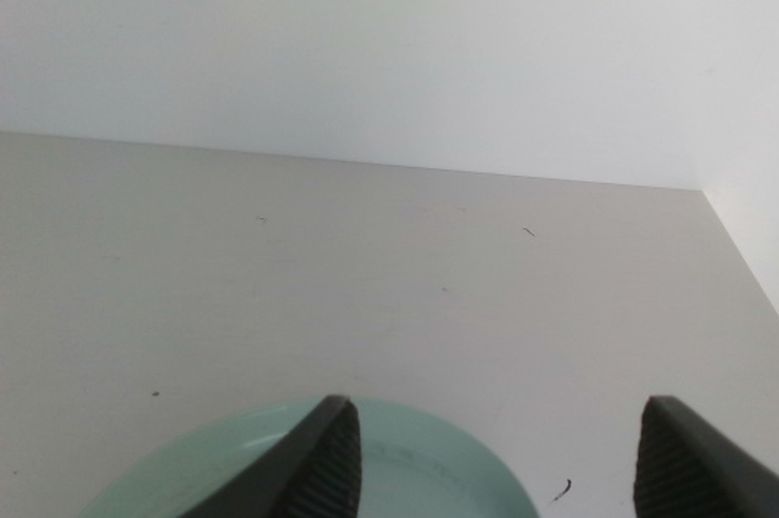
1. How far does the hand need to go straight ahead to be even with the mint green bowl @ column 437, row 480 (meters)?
around 0.155 meters
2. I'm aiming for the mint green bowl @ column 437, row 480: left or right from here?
left
